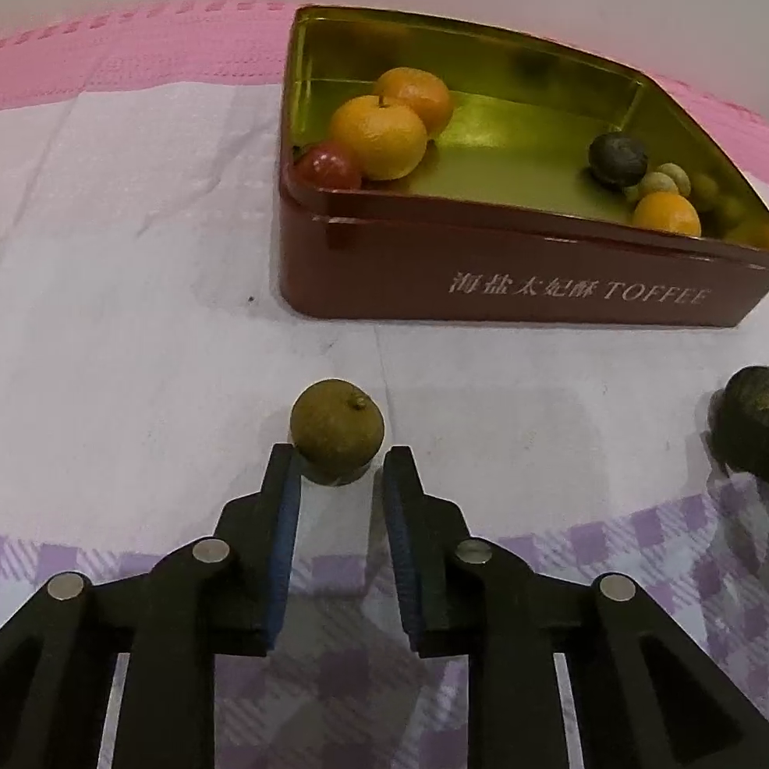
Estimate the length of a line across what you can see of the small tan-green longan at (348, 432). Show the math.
True size ≈ 2.4 cm
Edge pixels: (289, 432), (384, 432)
Apparent size = 384 − 289 = 95 px
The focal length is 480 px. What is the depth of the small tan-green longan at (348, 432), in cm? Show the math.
Depth = focal length × true size ÷ apparent size = 480 × 2.4 ÷ 95 = 12.1 cm
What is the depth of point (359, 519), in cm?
12.4
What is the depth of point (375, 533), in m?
0.12
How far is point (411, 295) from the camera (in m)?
0.15
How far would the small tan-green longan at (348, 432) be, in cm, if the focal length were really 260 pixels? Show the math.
Depth = focal length × true size ÷ apparent size = 260 × 2.4 ÷ 95 = 6.6 cm
